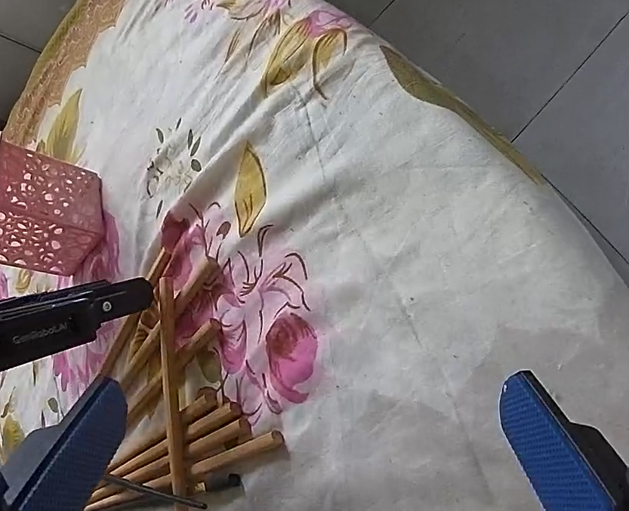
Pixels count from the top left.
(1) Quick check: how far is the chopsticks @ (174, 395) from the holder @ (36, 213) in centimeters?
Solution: 17.3 cm
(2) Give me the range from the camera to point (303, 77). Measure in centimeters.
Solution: 24.2 cm
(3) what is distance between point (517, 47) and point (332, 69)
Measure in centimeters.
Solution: 39.1 cm
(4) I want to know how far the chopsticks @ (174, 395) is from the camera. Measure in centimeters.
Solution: 24.8 cm
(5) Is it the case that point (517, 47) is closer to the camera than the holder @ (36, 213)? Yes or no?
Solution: no
